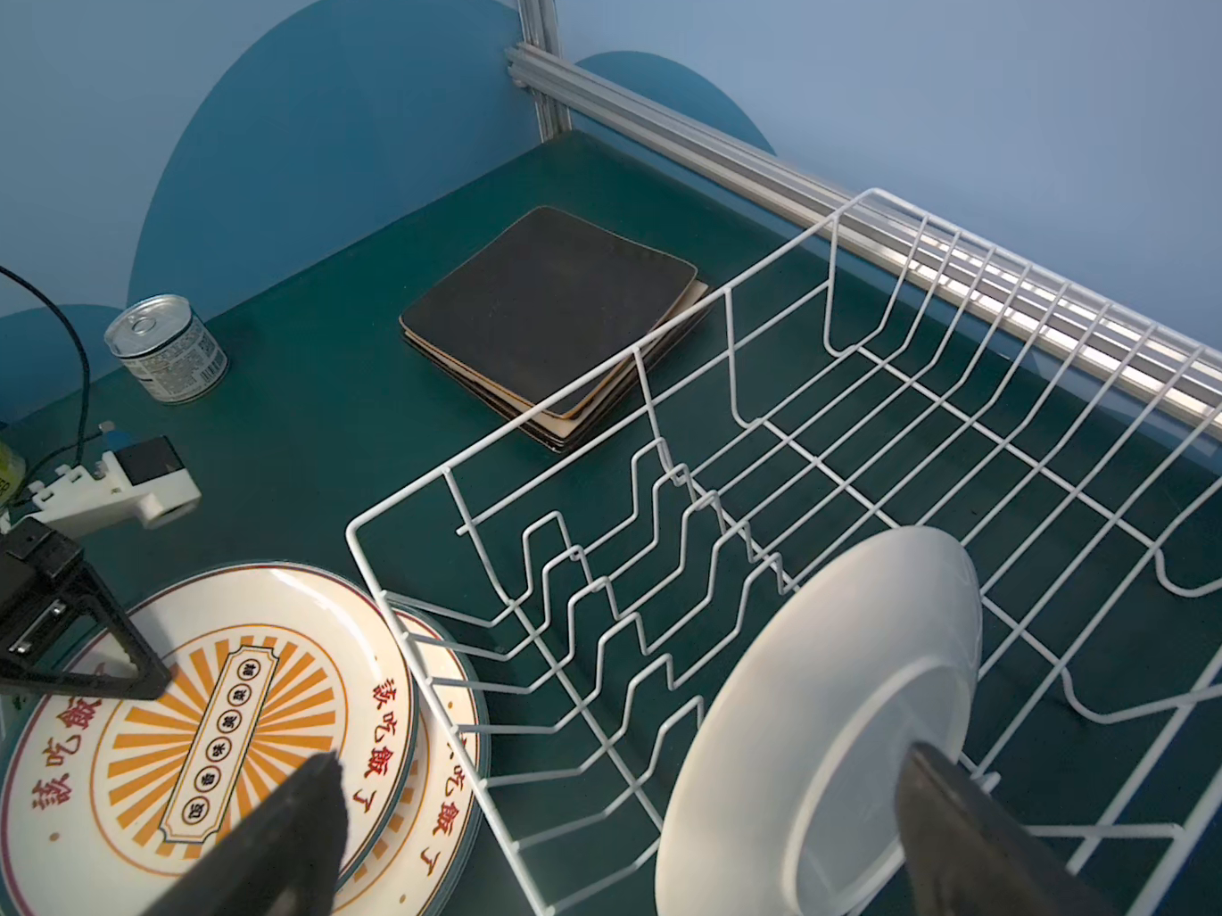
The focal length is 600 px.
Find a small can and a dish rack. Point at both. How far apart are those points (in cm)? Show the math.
Small can: at (160, 337), depth ~ 54.2 cm
Dish rack: at (849, 411), depth ~ 47.3 cm
Difference across the image ~ 59.8 cm
Depth difference = 54.2 - 47.3 = 6.9 cm
Straight-line distance = sqrt(difference across the image**2 + depth difference**2) = sqrt(59.8**2 + 6.9**2) = 60.2 cm
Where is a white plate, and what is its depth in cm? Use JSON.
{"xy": [855, 675], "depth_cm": 20.7}
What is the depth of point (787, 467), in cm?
44.8
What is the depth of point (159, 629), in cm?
38.1
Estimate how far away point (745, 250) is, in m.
0.619
